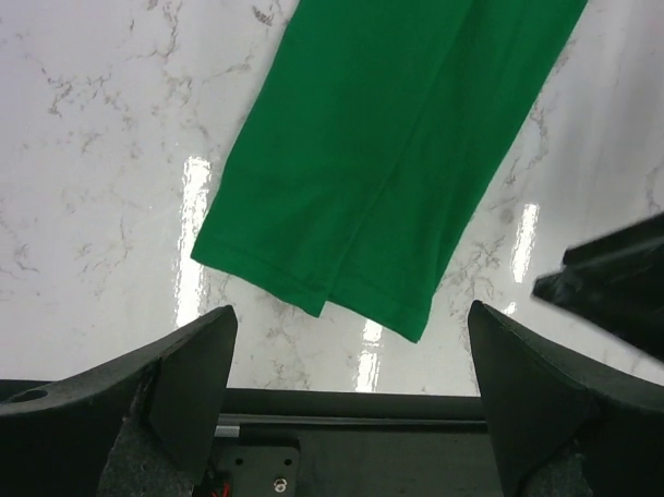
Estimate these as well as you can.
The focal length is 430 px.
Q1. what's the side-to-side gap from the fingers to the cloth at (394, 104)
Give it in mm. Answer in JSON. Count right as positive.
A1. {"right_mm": 32}

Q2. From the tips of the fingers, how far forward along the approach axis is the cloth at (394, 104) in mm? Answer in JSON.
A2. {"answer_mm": 218}

